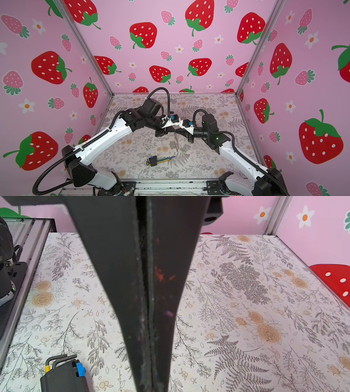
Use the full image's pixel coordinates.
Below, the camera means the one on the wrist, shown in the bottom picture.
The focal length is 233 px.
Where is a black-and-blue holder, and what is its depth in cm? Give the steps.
Position in the image: (64, 385)
Opposite edges: (40, 382), (85, 374)
Size in pixels = sqrt((85 - 40)^2 + (382 - 374)^2) = 46 px
Actual size: about 6.1 cm
Distance from the camera = focal length * actual size / size in pixels = 233 * 6.1 / 46 = 30.9 cm
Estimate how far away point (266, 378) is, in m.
0.388
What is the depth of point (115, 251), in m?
0.068
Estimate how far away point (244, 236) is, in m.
0.758
